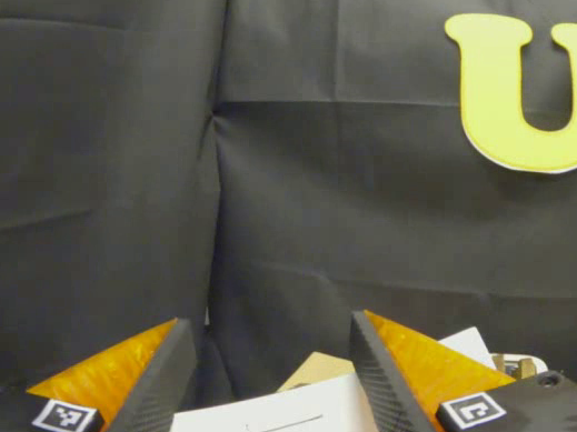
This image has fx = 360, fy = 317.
**Question:** Who's farther from the camera here, the point at (119, 329) or the point at (501, 0)? Tell me briefly.
**Answer:** I'd go with the point at (119, 329).

**Question:** Where along the depth axis is the point at (116, 139), counting from the camera (centimetres)? Tell me briefly.
**Answer:** It's roughly 63 cm from the lens.

**Question:** Please tell me the depth of the point at (501, 357) as seen from the camera. Measure in centimetres. Tell me briefly.
**Answer:** 41 cm from the camera.

**Question:** Tell me: the point at (465, 368) or the point at (230, 6), which is nearer the camera? Tell me briefly.
**Answer:** Should be the point at (465, 368).

**Question:** I want to know how far the point at (135, 411) is from the camera. Measure in centimetres. Tell me briefly.
**Answer:** The camera is 8 cm from the point at (135, 411).

**Question:** What distance is there between the point at (135, 411) and the point at (465, 368) (centimetres)? Tell me briefly.
**Answer:** Just about 11 cm.

